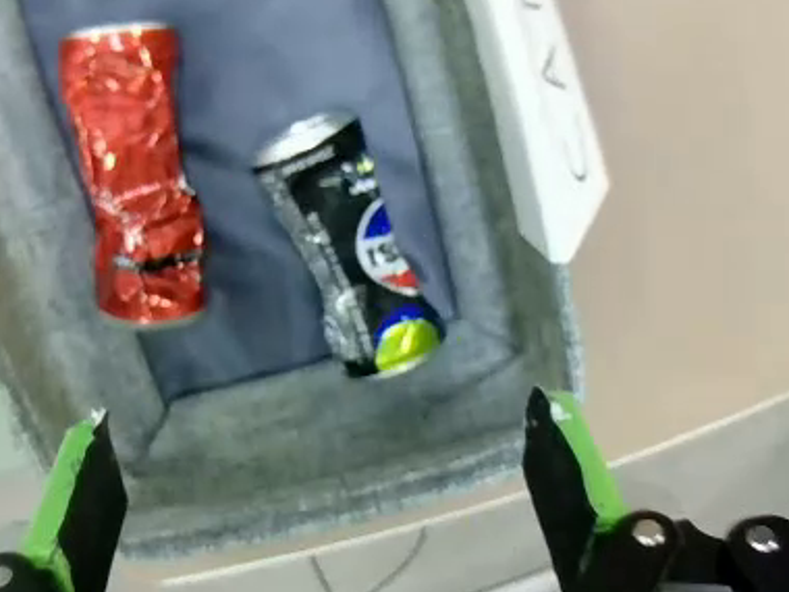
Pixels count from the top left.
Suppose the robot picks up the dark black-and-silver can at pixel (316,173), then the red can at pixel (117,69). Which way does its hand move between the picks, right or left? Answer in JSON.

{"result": "left"}

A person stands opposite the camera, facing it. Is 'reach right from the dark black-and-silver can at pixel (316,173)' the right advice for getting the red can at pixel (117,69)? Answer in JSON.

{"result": "yes"}

